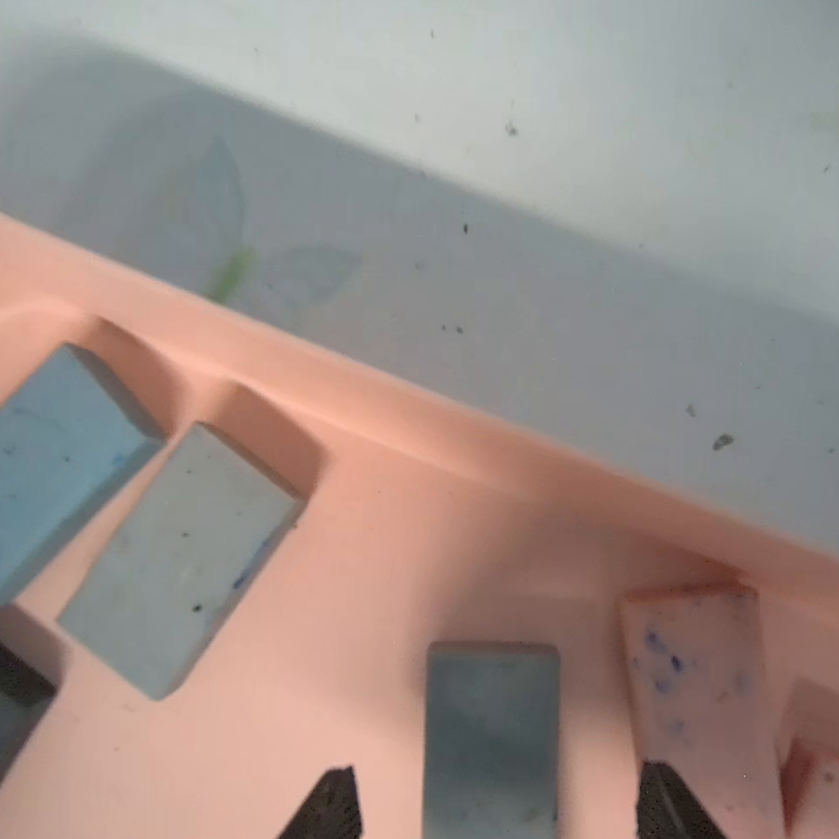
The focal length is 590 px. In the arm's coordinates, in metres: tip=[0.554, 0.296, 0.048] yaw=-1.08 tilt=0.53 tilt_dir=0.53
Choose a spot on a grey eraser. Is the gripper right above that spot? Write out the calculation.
Grey eraser: at (489, 732)
Spot straight below the gripper: (485, 748)
Error right in the picture ~ 0.001 m
Error up in the picture ~ 0.003 m
Picture right, in the arm's axes = (cos(yaw), sin(yaw)) = (cos(-1.08), sin(-1.08)) = (0.471, -0.882)
Picture up, in the arm's axes = (-sin(yaw), cos(yaw)) = (0.882, 0.471)
Move = error right * picture right + error up * picture up = 0.001 * (0.471, -0.882) + 0.003 * (0.882, 0.471) = (0.003, 0.001) m
Target = tip + move = (0.554, 0.296) + (0.003, 0.001) = (0.557, 0.297) m
Distance to move = sqrt(0.003**2 + 0.001**2) = 0.003 m
Lined up (within 0.02 m)? 0.003 < 0.02, so yes
